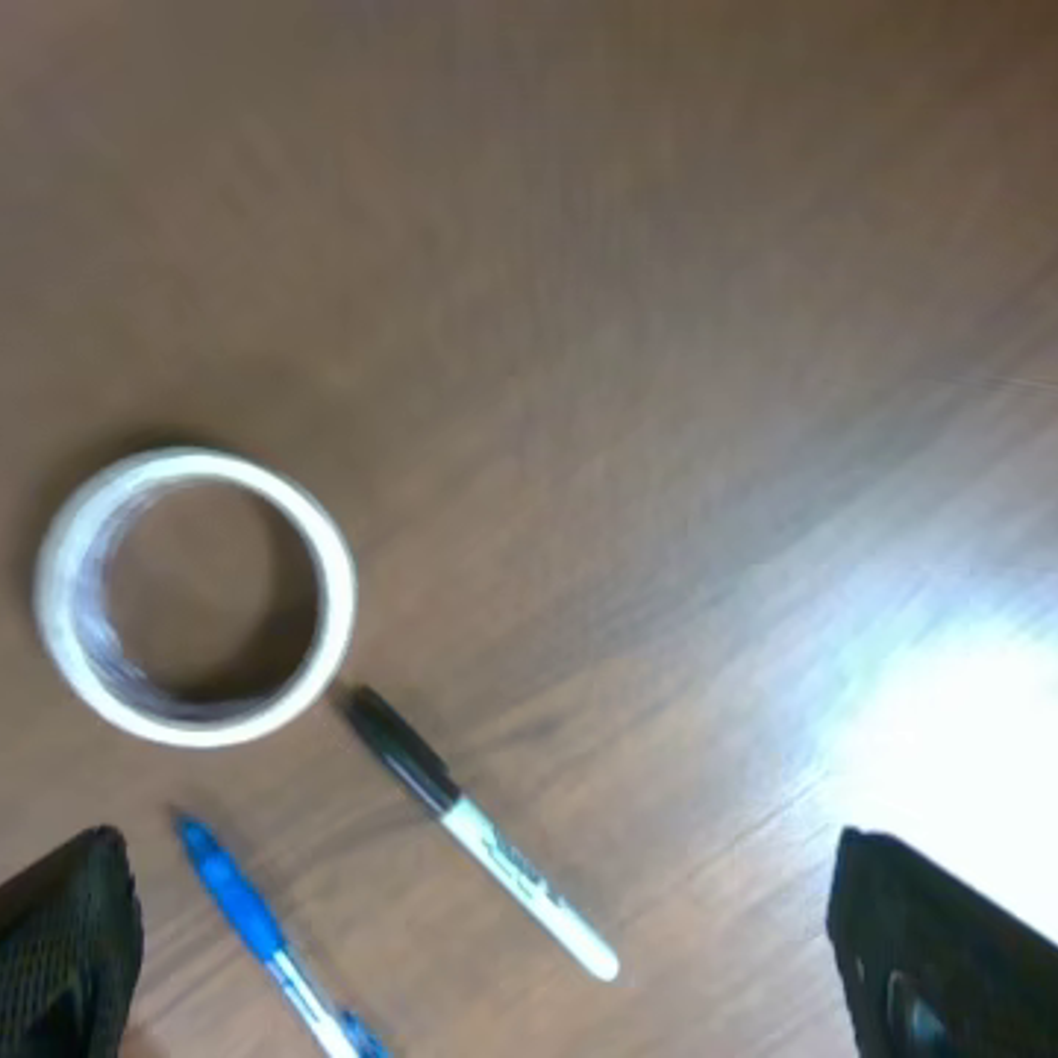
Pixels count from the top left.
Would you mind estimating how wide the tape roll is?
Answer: 96 millimetres
